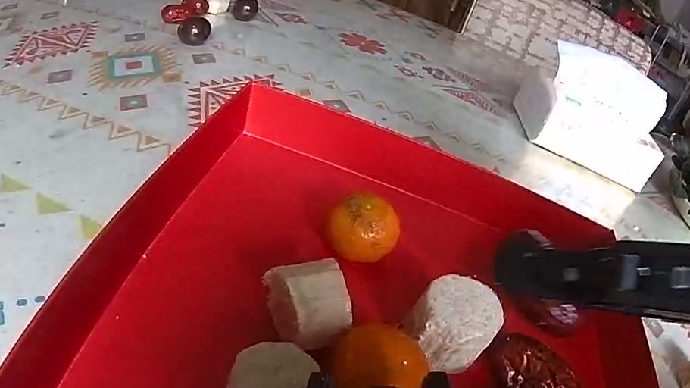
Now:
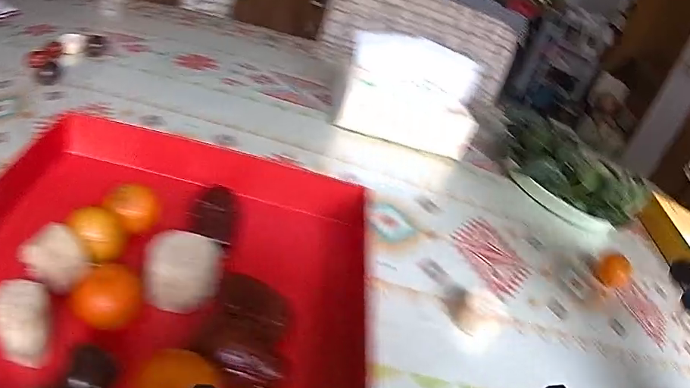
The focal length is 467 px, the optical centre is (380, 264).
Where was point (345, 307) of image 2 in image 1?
[596, 369]
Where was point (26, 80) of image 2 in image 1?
[162, 36]
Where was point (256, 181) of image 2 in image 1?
[483, 201]
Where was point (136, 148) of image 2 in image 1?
[334, 139]
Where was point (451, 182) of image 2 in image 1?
[638, 218]
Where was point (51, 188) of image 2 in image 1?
[226, 179]
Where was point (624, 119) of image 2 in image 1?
out of view
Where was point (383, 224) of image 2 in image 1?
hidden
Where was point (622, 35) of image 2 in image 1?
out of view
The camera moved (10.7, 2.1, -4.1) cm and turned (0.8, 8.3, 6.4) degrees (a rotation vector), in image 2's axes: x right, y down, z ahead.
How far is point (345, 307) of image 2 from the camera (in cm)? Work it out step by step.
Same point in image 1: (596, 369)
Lens distortion: too large to triangulate
Depth by eye ≈ 27.6 cm
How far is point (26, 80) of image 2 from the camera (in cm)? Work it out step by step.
Same point in image 1: (162, 36)
Lens distortion: too large to triangulate
Depth by eye ≈ 33.6 cm
